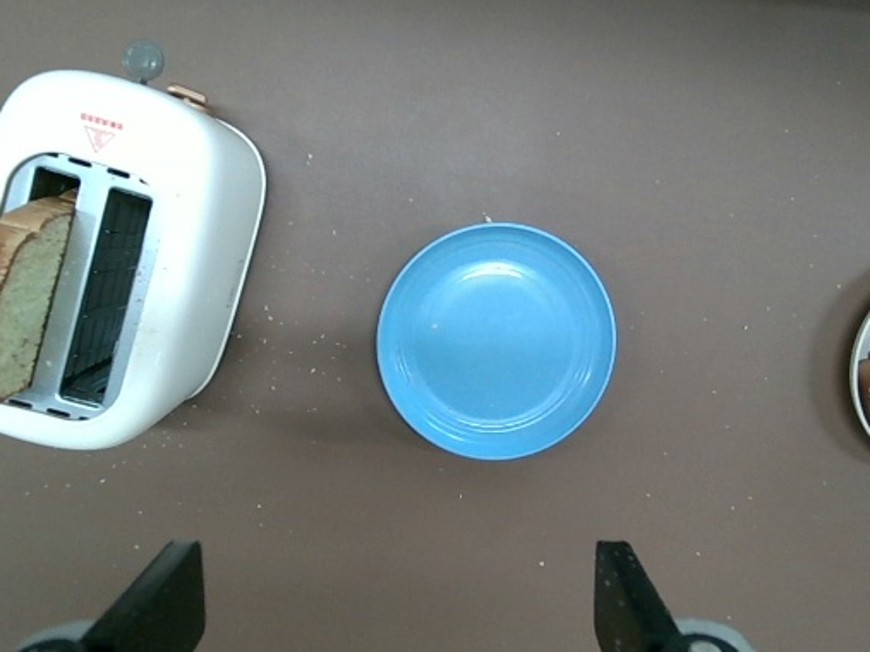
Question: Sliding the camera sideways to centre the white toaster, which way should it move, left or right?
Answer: left

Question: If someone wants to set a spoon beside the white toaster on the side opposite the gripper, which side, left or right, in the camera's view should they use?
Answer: left

